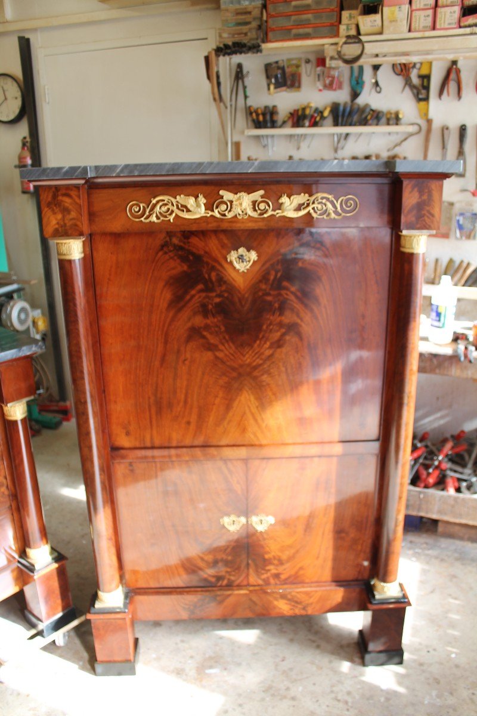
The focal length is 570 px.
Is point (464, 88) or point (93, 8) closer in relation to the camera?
point (464, 88)

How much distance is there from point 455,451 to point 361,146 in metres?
1.39

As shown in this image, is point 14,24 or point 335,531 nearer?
point 335,531

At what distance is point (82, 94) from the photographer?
2.99 meters

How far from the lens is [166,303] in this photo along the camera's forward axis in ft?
4.78

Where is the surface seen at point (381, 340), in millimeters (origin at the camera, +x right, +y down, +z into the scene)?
(373, -46, 1499)

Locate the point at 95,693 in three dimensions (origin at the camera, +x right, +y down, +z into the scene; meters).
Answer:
(-0.42, 0.97, 1.66)

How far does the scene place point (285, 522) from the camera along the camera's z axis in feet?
5.42

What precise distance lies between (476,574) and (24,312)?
2362 millimetres

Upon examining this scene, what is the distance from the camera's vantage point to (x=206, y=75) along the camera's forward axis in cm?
272

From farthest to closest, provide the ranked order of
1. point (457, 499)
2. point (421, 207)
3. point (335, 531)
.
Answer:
point (457, 499), point (335, 531), point (421, 207)

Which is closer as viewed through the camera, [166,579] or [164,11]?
[166,579]

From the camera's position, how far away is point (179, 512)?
64.6 inches

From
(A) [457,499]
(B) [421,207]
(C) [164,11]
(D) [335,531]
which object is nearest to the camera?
(B) [421,207]

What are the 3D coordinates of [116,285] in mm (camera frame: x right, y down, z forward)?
(-307, -182, 1445)

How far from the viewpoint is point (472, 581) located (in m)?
2.08

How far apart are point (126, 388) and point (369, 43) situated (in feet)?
5.56

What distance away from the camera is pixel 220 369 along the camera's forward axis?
1512 millimetres

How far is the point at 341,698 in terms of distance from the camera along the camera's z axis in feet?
5.30

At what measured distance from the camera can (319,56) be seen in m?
2.50

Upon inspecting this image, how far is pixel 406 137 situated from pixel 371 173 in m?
1.34

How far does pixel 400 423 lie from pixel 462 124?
5.06 ft

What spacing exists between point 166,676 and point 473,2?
2.55 meters
